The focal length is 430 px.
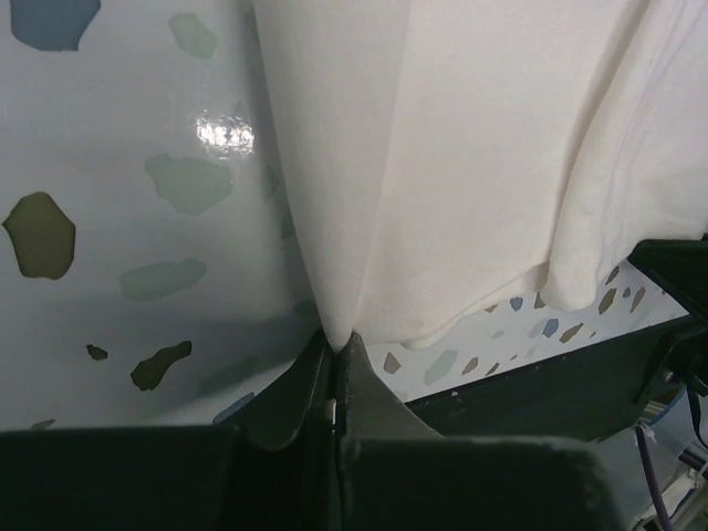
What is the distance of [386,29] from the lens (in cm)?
10.5

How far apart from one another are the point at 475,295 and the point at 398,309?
3.7 centimetres

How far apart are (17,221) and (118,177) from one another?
0.022 m

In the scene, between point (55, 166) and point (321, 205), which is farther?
point (321, 205)

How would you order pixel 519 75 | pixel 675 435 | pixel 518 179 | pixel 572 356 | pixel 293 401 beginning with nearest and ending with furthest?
pixel 293 401 → pixel 519 75 → pixel 518 179 → pixel 572 356 → pixel 675 435

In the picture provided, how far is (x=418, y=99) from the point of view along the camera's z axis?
11.9cm

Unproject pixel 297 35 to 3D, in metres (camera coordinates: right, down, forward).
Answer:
(-0.014, -0.052, 0.095)

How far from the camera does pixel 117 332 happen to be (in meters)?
0.112

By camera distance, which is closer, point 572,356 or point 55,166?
point 55,166

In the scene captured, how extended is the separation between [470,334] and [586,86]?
0.110 meters

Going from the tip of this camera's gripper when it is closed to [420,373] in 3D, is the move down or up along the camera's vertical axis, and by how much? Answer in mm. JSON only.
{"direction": "down", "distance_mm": 22}

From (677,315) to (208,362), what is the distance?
14.28 inches

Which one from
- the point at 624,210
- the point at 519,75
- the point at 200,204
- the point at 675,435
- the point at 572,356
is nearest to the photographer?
the point at 200,204

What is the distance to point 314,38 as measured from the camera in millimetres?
97

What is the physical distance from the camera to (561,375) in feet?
0.892

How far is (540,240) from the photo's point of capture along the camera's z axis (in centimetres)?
17.3

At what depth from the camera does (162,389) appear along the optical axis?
128mm

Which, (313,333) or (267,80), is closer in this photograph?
(267,80)

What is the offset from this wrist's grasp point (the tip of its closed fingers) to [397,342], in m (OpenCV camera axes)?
(0.023, 0.005, 0.025)

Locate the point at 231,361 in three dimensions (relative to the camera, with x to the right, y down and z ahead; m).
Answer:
(-0.041, 0.029, 0.136)

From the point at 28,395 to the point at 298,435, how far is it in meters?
0.086

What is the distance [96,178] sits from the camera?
9.3 centimetres

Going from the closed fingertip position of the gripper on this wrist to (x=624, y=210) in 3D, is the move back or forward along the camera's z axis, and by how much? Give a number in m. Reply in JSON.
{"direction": "forward", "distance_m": 0.049}

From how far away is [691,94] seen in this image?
185mm

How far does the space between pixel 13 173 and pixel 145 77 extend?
0.032 metres

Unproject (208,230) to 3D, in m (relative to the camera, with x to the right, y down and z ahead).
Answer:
(-0.039, -0.010, 0.111)

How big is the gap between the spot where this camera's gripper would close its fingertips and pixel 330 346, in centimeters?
2.1
